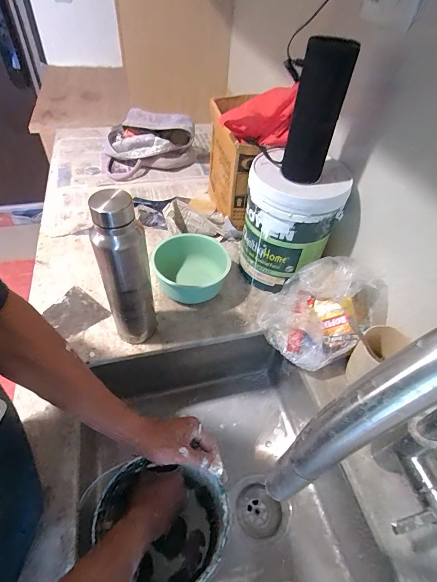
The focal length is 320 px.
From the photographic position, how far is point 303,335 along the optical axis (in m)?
0.548

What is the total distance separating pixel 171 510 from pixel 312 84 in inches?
26.77

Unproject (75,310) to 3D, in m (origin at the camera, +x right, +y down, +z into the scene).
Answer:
(-0.269, 0.036, 0.609)

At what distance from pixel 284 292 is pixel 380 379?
0.436 meters

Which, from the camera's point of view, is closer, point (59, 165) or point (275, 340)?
point (275, 340)

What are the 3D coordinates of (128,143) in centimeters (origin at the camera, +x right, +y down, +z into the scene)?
(-25.4, -41.8, 91.5)

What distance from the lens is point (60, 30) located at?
4.559 feet

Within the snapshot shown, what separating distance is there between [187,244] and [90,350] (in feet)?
0.923

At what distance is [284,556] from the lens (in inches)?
22.12

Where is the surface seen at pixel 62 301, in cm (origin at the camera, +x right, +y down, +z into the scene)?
(-30.1, 2.0, 62.4)

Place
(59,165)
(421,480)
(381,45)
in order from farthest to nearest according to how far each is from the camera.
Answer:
1. (59,165)
2. (381,45)
3. (421,480)

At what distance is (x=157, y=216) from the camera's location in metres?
0.791

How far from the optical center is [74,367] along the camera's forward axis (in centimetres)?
41.2

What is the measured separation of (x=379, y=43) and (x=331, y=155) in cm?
17.0

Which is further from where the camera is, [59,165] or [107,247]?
[59,165]

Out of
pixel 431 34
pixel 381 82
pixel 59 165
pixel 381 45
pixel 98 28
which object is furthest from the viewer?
pixel 98 28

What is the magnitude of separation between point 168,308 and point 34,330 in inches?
10.89

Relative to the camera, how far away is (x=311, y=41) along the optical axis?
1.544ft

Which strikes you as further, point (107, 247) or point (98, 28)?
point (98, 28)

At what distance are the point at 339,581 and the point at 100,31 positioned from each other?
1.946m

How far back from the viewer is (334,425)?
0.158 m

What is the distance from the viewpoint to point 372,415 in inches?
5.55

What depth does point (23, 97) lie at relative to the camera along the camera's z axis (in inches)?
59.53
